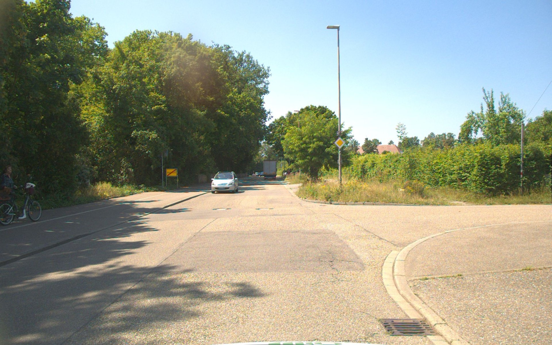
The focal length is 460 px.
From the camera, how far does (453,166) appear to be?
2136 centimetres

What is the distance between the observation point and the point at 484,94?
1153 inches

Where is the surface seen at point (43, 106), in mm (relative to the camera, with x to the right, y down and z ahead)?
(-10061, -2555, 19693)

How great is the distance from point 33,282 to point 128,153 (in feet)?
107

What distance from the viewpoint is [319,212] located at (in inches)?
666

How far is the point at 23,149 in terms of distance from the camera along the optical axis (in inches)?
900

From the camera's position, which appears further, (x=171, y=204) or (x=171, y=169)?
(x=171, y=169)

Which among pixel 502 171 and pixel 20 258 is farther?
pixel 502 171

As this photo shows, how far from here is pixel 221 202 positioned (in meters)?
24.7

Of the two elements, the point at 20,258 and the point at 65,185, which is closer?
the point at 20,258

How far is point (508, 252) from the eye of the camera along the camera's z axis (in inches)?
302

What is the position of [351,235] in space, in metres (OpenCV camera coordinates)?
(1.58, 1.40, 10.36)

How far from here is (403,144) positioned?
856 inches

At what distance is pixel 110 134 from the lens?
39803 mm

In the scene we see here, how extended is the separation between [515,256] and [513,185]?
12642 millimetres

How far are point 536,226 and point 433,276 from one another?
4.97 m

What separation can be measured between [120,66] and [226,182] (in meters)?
17.4

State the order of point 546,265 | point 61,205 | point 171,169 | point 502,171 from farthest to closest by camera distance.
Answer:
point 171,169 > point 61,205 > point 502,171 > point 546,265

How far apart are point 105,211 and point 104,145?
736 inches

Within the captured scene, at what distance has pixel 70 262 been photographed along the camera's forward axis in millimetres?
8758

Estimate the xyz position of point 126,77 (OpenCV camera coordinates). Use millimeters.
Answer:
(-12040, -6895, 36404)

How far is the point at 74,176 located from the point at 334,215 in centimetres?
1393

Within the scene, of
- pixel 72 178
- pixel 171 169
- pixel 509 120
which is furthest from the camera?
pixel 171 169
